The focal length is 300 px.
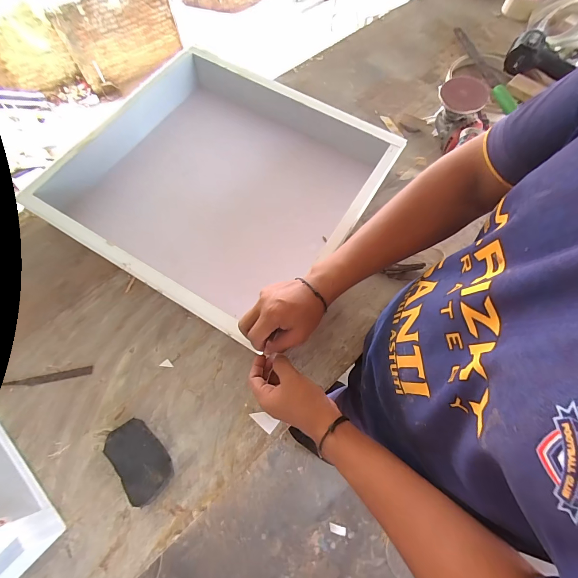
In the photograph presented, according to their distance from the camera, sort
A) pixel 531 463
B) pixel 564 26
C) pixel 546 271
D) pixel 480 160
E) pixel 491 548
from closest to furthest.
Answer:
pixel 531 463
pixel 546 271
pixel 491 548
pixel 480 160
pixel 564 26

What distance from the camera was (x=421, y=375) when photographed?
0.293 m

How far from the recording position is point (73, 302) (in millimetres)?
521

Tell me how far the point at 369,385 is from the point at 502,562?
0.200m

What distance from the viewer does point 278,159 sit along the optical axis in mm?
604

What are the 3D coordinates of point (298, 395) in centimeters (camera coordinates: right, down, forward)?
(1.0, 12.3, 34.7)

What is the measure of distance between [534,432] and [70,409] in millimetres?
568

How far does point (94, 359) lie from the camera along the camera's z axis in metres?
0.490

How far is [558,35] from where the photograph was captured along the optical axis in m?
0.725

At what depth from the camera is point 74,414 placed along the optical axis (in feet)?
1.513

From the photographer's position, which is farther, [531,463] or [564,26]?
[564,26]

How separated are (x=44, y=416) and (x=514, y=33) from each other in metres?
1.428

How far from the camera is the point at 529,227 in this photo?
0.673 ft

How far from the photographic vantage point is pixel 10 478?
42.4 cm

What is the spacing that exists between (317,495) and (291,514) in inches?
4.41

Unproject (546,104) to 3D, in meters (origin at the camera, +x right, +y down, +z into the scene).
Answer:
(0.218, -0.157, 0.255)

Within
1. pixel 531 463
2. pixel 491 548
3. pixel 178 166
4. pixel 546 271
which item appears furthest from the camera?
pixel 178 166

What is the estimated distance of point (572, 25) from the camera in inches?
28.69

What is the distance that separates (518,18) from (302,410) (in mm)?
1205

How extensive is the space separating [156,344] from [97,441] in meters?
0.159

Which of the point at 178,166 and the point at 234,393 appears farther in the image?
the point at 178,166

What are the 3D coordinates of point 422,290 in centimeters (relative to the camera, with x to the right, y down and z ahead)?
(14.7, 0.2, 32.9)

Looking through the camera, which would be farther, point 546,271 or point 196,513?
point 196,513
